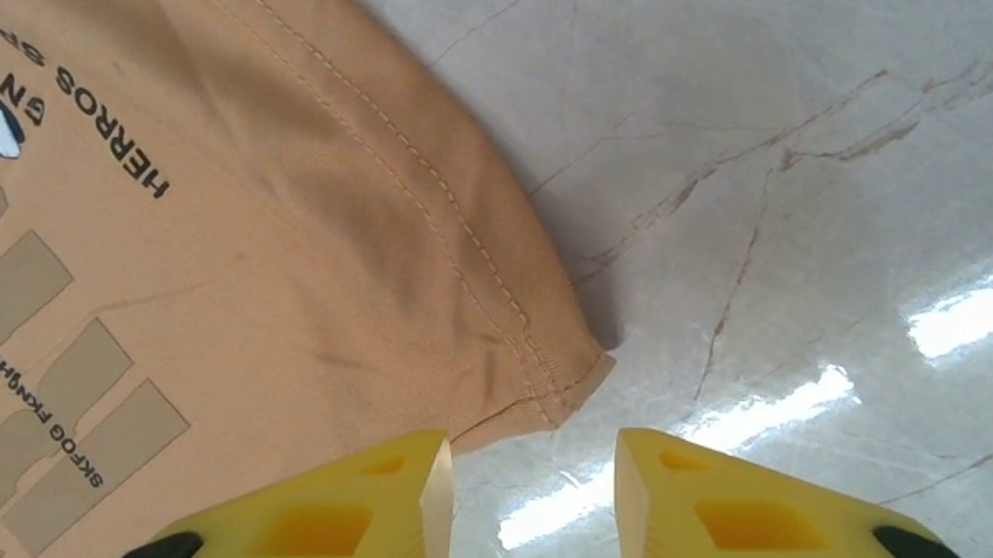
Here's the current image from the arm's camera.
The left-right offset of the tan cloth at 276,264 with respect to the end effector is 2 inches left.
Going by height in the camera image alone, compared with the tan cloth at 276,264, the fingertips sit lower.
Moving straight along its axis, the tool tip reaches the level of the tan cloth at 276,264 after 2 inches.
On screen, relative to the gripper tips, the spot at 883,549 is lower.
